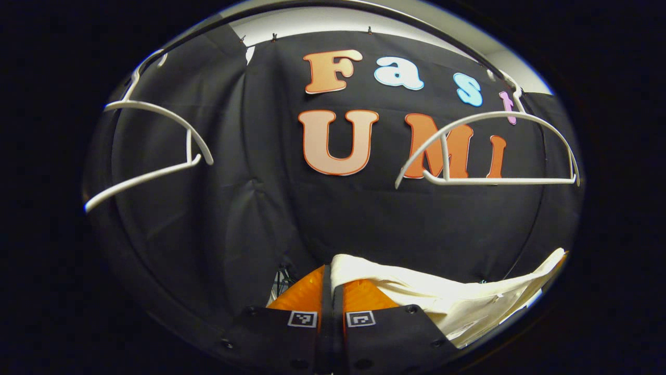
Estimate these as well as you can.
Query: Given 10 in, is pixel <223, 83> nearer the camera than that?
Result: no
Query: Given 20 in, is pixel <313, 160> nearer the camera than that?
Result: no
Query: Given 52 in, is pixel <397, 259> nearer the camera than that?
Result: yes
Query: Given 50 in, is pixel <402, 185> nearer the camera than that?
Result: yes
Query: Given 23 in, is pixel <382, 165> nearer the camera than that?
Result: no
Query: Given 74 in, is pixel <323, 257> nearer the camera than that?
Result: yes
